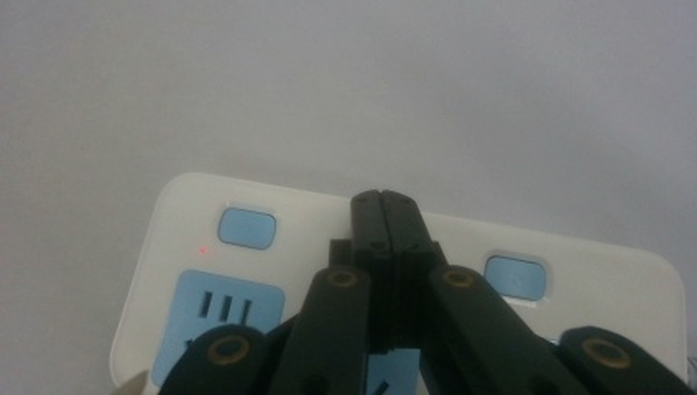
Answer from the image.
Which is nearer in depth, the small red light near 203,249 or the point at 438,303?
the point at 438,303

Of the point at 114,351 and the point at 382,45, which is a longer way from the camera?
the point at 382,45

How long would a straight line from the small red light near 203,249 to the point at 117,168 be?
7.1cm

